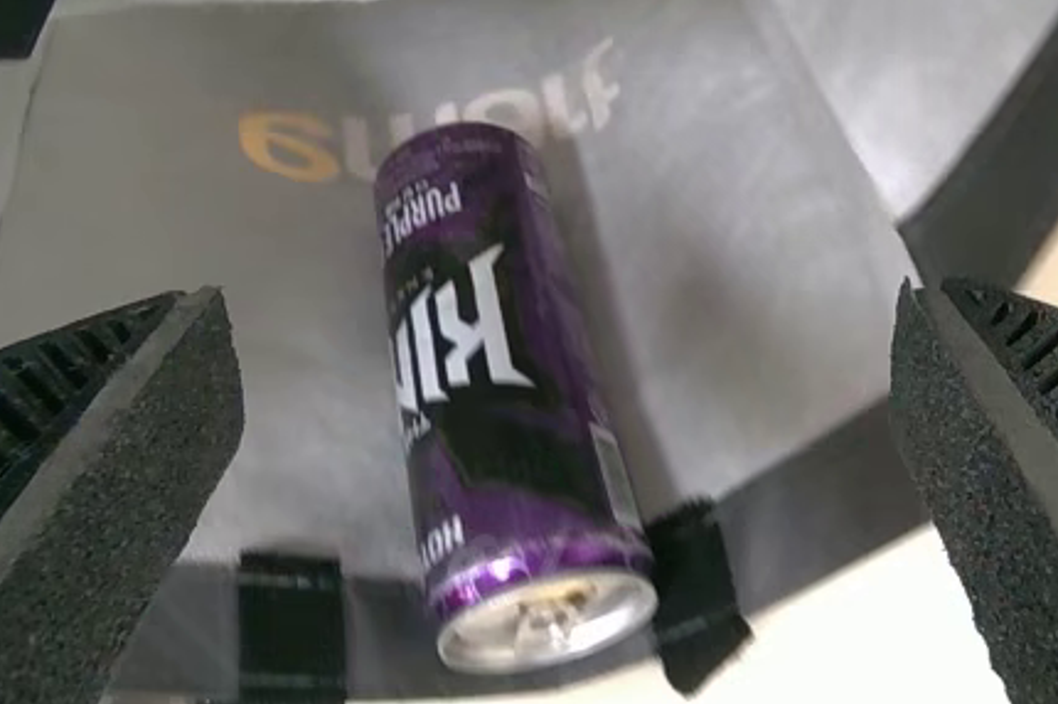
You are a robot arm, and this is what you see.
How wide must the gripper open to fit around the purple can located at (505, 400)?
approximately 5.0 cm
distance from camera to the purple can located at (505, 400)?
approximately 23.9 cm
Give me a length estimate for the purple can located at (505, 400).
approximately 15.6 cm
